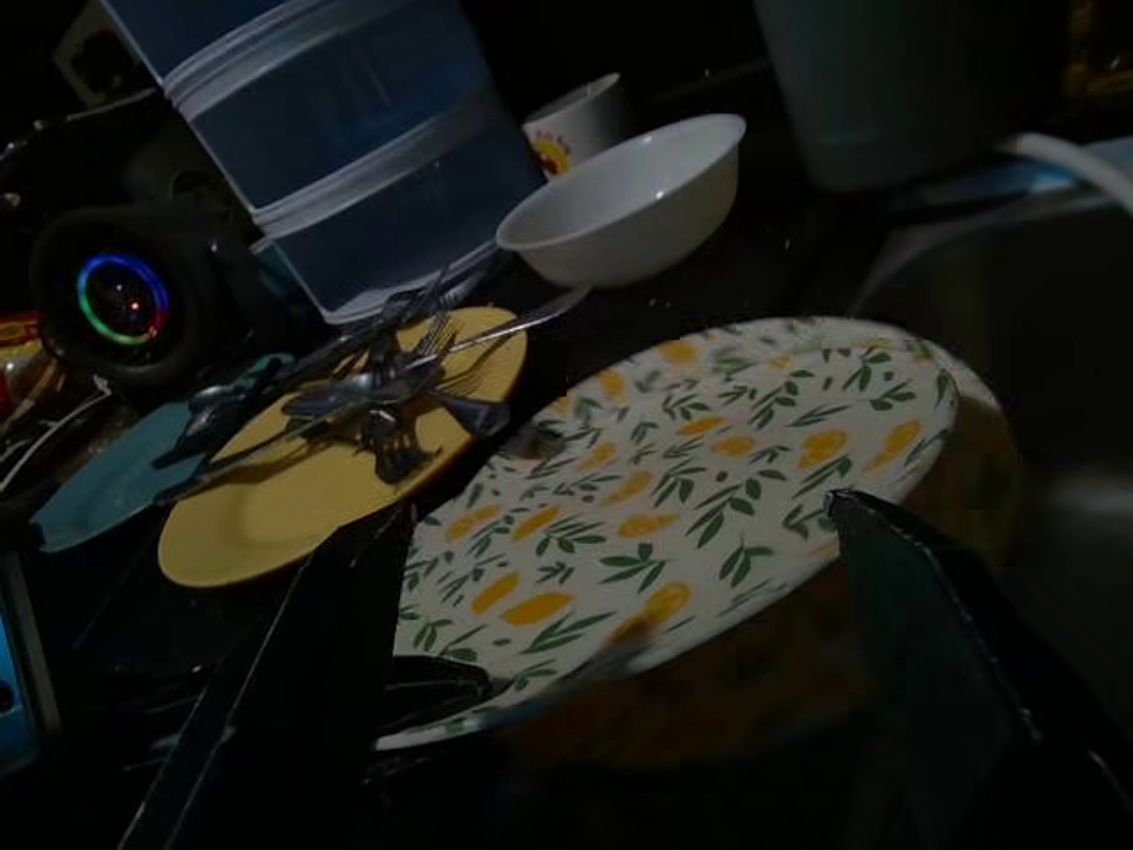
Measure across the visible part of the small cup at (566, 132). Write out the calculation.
True size ≈ 7.3 cm
Endpoints: (535, 148), (623, 104)
Apparent size = sqrt((623 - 535)^2 + (148 - 104)^2) = 98 px
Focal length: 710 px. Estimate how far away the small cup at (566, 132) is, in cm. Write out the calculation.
Distance from the camera = focal length * true size / apparent size = 710 * 7.3 / 98 = 52.9 cm
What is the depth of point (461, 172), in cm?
54.3
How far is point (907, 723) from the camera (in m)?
0.08
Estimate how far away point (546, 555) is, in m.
0.22
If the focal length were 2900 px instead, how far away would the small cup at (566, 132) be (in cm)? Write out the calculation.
Distance from the camera = focal length * true size / apparent size = 2900 * 7.3 / 98 = 216.0 cm
